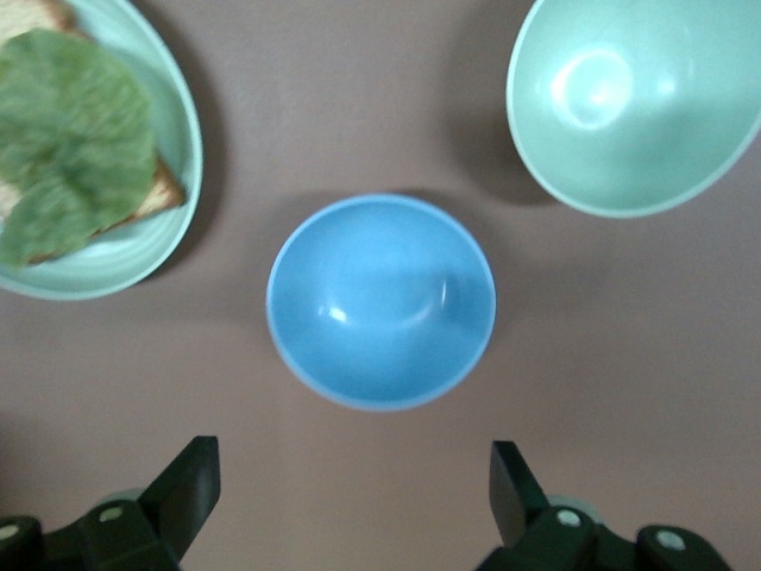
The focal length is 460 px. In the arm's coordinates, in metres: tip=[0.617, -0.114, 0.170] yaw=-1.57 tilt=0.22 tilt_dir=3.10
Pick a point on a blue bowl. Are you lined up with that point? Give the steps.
Blue bowl: pixel (382, 297)
Spot straight below the gripper: (370, 309)
Error right in the image ≈ 0.008 m
Error up in the image ≈ 0.008 m
Image right, in the arm's axes = (cos(yaw), sin(yaw)) = (cos(-1.57), sin(-1.57)) = (0.001, -1.000)
Image up, in the arm's axes = (-sin(yaw), cos(yaw)) = (1.000, 0.001)
Move = error right × image right + error up × image up = 0.008 × (0.001, -1.000) + 0.008 × (1.000, 0.001) = (0.008, -0.008) m
Target = tip + move = (0.617, -0.114) + (0.008, -0.008) = (0.625, -0.122) m
Distance to move = √(0.008² + (-0.008)²) = 0.011 m
Lined up (within 0.02 m)? 0.011 < 0.02, so yes
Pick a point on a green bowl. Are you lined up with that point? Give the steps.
Green bowl: pixel (635, 95)
Spot straight below the gripper: (370, 309)
Error right in the image ≈ 0.165 m
Error up in the image ≈ 0.135 m
Image right, in the arm's axes = (cos(yaw), sin(yaw)) = (cos(-1.57), sin(-1.57)) = (0.001, -1.000)
Image up, in the arm's axes = (-sin(yaw), cos(yaw)) = (1.000, 0.001)
Move = error right × image right + error up × image up = 0.165 × (0.001, -1.000) + 0.135 × (1.000, 0.001) = (0.135, -0.165) m
Target = tip + move = (0.617, -0.114) + (0.135, -0.165) = (0.752, -0.279) m
Distance to move = √(0.135² + (-0.165)²) = 0.213 m
Lined up (within 0.02 m)? 0.213 ≥ 0.02, so no
